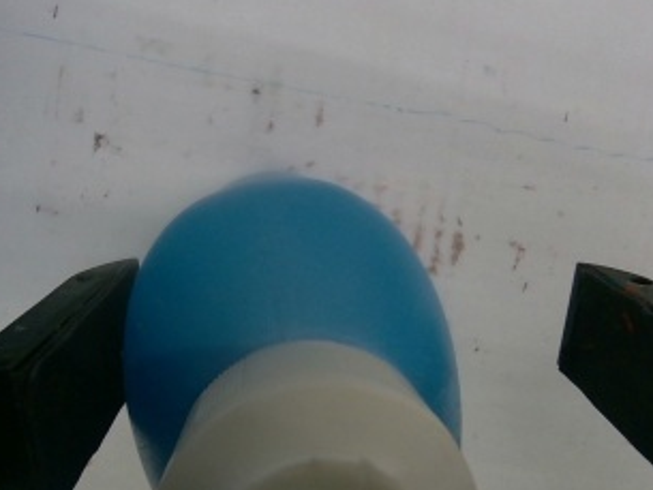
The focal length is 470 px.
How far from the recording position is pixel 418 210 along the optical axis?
22.5 cm

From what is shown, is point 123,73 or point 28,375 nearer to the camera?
point 28,375

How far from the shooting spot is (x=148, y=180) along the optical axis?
0.681 feet

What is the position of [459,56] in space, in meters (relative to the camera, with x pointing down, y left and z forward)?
(-0.087, -0.061, 0.217)

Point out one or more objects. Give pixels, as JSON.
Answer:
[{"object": "white cap", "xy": [324, 431]}, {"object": "blue bottle", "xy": [281, 281]}]

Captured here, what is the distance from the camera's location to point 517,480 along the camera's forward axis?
0.855 feet

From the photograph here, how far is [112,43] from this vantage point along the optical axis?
0.20 meters

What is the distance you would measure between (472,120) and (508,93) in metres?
0.02

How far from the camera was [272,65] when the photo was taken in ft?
0.68

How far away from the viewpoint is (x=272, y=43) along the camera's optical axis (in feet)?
0.67

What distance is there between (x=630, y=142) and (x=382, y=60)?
0.13 meters

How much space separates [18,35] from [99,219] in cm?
8.3

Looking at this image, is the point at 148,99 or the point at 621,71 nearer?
the point at 148,99

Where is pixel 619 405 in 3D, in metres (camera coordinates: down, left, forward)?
(0.029, -0.053, 0.085)

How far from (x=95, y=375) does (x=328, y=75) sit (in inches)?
6.75

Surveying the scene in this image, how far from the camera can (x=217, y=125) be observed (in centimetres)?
20.8

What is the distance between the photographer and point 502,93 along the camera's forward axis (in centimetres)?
22.2

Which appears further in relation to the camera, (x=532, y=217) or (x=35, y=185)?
(x=532, y=217)
